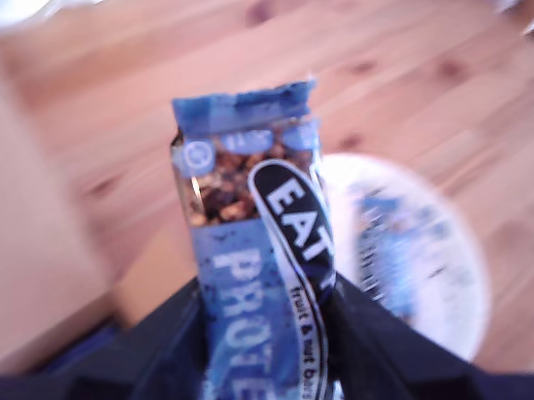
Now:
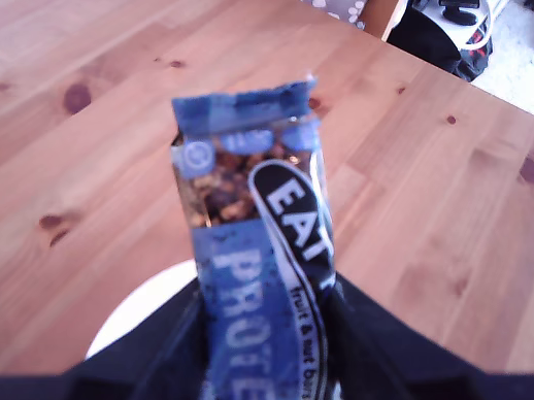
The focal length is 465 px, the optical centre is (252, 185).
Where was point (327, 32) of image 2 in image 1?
[478, 13]
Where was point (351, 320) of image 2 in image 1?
on the gripper
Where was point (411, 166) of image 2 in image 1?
[530, 144]
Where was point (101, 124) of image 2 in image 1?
[274, 38]
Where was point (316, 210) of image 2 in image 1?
moved
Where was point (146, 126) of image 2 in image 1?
[310, 49]
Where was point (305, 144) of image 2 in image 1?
moved
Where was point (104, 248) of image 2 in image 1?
hidden
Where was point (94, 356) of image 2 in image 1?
on the gripper
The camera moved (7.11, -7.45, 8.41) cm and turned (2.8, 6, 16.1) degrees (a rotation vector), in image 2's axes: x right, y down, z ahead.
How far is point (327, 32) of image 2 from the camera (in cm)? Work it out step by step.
In image 1: (478, 13)
Lens distortion: small
With the camera's turn undone = (478, 13) rotated by (-2.8, -6, -16.1) degrees = (368, -2)
Disparity in x = 368 - 327 = 41 px
Pixels from centre = 368 - 252 = 116 px
Depth = (focal length * move right - pixels from centre * move ahead) / disparity = (465 * 7.11 - 116 * 8.41) / 41 = (3306.15 - 975.56) / 41 = 2330.59 / 41 = 56.8 cm
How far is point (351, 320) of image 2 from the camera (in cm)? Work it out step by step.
In image 1: it moves with the camera, so can't triangulate
Depth: about 10.0 cm
